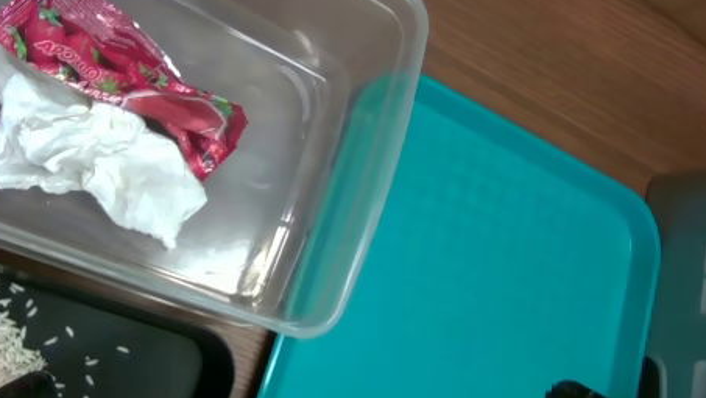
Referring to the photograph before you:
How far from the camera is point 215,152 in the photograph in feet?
0.97

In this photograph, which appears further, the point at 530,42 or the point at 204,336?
the point at 530,42

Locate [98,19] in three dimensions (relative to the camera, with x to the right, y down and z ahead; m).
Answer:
(-0.133, -0.094, 0.257)

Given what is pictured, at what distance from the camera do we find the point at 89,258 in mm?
186

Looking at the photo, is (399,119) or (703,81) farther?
(703,81)

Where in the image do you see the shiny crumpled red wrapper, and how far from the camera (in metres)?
(116, 72), 0.255 metres

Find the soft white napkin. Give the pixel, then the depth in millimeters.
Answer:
(92,174), 254 millimeters

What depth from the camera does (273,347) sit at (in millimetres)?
300

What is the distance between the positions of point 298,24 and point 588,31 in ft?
0.99

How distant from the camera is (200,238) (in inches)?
11.85

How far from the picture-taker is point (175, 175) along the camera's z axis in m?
0.28

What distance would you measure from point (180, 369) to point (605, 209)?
0.37 meters

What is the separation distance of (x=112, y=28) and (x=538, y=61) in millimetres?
346

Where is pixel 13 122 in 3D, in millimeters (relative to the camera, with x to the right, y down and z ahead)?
(-168, -38, 236)

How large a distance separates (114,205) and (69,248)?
3.16 inches

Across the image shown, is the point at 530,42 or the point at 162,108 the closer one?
the point at 162,108

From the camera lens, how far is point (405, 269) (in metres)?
0.36

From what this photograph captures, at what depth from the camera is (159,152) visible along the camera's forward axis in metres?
0.28

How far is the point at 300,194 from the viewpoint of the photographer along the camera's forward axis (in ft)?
1.09
